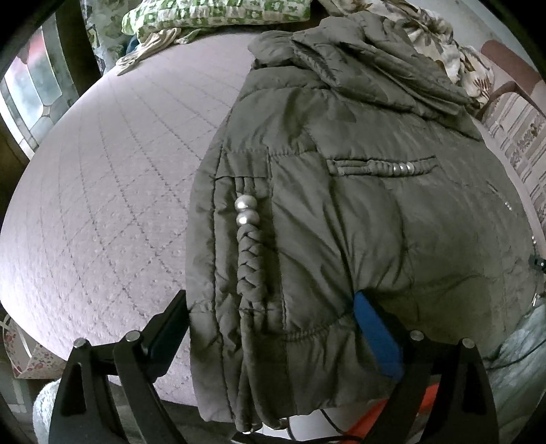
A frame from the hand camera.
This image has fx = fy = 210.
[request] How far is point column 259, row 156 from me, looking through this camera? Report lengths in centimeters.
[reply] Around 12.0cm
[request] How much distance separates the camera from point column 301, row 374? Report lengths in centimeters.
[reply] Around 7.6cm
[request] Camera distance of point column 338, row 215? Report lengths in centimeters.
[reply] Around 10.8cm
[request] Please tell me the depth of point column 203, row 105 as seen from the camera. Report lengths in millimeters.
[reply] Around 191mm
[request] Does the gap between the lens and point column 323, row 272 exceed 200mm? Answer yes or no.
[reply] No
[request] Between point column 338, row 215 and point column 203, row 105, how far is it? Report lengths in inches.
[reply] Around 7.5in
